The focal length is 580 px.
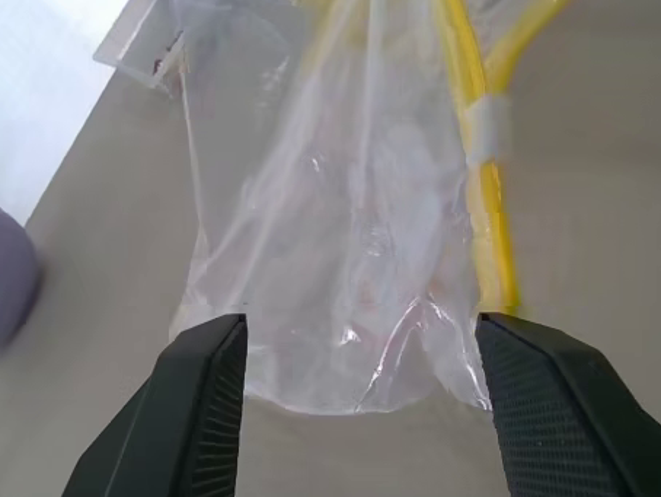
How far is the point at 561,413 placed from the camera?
0.236ft

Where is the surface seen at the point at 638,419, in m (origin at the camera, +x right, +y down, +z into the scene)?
(0.036, 0.020, 0.067)

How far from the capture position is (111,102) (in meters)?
0.71

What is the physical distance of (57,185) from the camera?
71.7 centimetres

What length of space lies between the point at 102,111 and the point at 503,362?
2.417 ft

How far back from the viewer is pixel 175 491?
58mm

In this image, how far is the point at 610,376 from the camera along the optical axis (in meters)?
0.07

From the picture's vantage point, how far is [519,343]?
0.09 m

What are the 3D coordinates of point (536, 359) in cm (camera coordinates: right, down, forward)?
(2.8, 1.5, 8.0)

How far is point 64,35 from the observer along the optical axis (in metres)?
0.76

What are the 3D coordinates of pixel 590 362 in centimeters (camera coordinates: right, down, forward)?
(3.4, 1.5, 7.6)

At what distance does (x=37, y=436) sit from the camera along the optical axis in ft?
1.21

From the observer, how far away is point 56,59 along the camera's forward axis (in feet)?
2.50

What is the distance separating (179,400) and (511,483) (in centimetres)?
5.5
